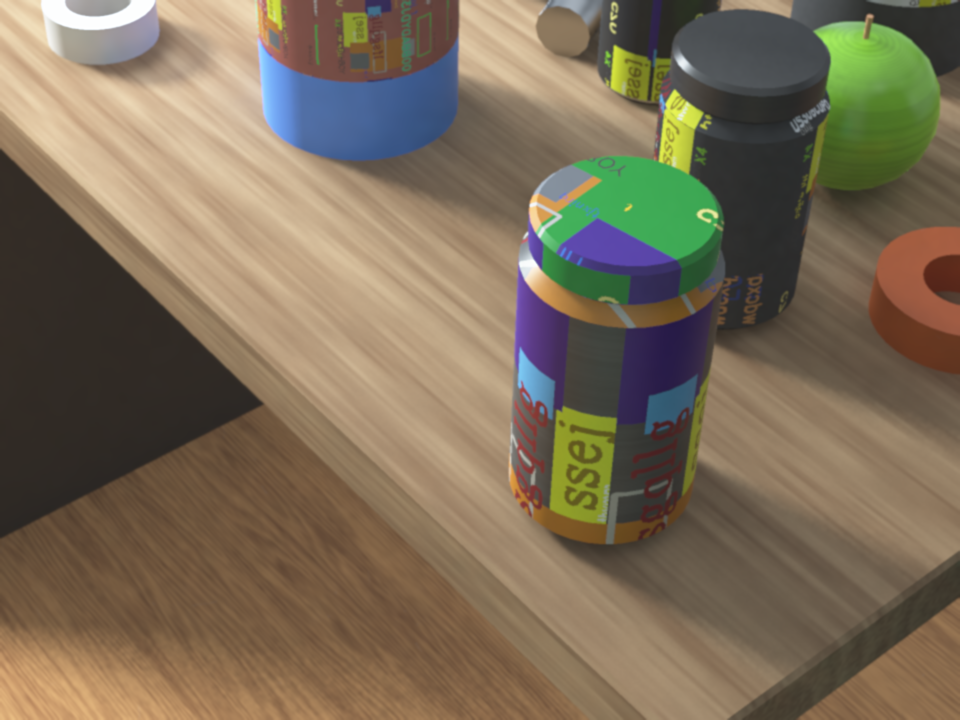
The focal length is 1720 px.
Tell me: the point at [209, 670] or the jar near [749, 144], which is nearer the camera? the jar near [749, 144]
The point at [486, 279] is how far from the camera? 27.2 inches
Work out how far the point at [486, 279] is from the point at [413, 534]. 4.9 inches
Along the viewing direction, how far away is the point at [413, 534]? 24.3 inches
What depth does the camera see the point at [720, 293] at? 20.9 inches
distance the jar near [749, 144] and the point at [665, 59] 6.7 inches
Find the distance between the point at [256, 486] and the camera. 71.3 inches
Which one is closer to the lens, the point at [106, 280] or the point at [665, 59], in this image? the point at [665, 59]
